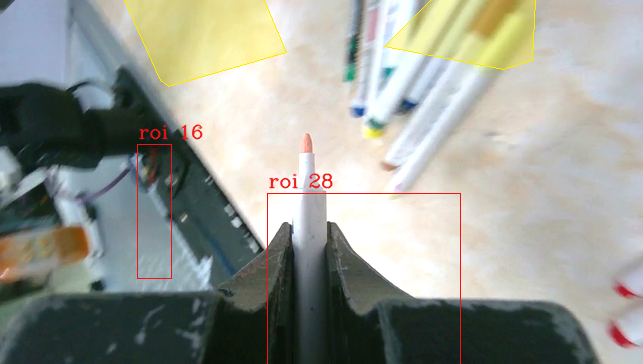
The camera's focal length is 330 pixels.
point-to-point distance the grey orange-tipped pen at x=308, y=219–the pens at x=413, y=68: 4.7 inches.
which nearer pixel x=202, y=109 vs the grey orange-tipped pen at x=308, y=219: The grey orange-tipped pen at x=308, y=219.
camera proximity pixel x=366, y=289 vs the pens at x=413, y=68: Pixel x=366, y=289.
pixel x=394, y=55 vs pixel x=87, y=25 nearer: Pixel x=394, y=55.
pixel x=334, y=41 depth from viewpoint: 9.3 inches.
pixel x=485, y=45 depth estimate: 6.9 inches.
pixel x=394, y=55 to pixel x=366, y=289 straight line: 6.4 inches.
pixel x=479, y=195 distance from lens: 7.6 inches.
